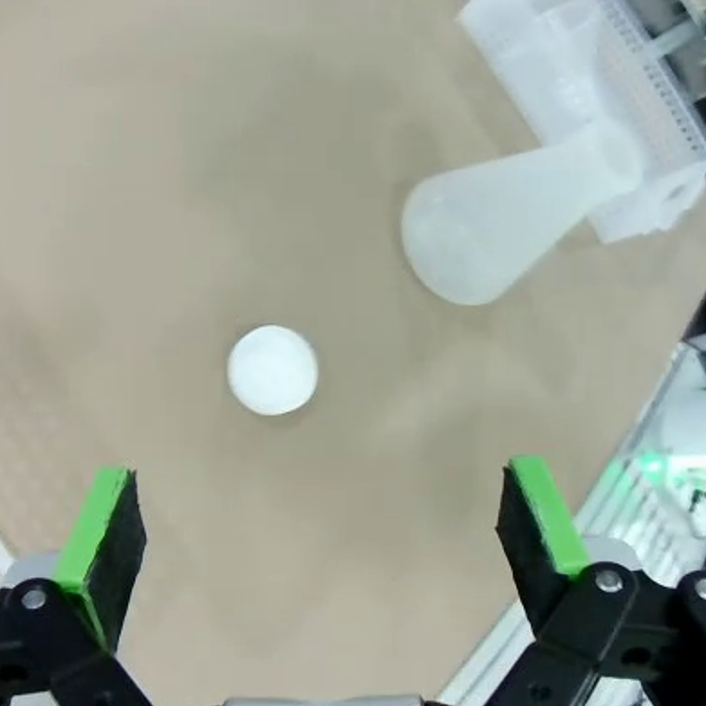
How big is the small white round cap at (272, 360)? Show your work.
Real size ≈ 5.4 cm
Edge pixels: (272, 325), (272, 416)
Size in pixels = 416 − 325 = 91 px
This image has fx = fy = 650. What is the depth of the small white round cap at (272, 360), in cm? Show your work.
Depth = focal length × real size ÷ size in pixels = 650 × 5.4 ÷ 91 = 38.6 cm
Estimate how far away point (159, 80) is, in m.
0.41
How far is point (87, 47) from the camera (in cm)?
38.9
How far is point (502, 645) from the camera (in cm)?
55.3
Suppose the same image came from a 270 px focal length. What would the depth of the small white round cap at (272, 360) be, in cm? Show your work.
Depth = focal length × real size ÷ size in pixels = 270 × 5.4 ÷ 91 = 16.0 cm
